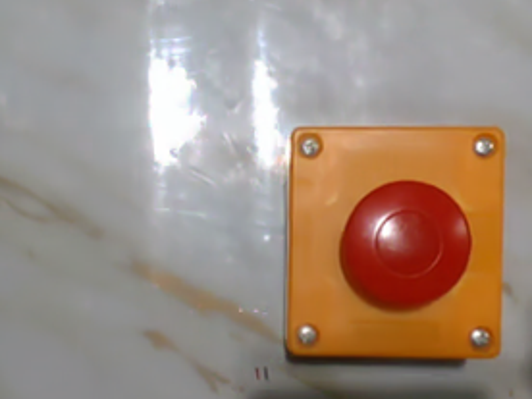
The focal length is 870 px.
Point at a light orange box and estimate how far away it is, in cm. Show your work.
Pixel: (398, 241)
Opposite edges: (394, 357), (397, 127)
Size in the image = sqrt((397 - 394)^2 + (357 - 127)^2) = 230 px
True size: about 7.8 cm
Distance from the camera = focal length * true size / size in the image = 870 * 7.8 / 230 = 29.5 cm
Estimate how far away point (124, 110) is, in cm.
36.4
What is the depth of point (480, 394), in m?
0.362
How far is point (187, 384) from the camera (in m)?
0.366
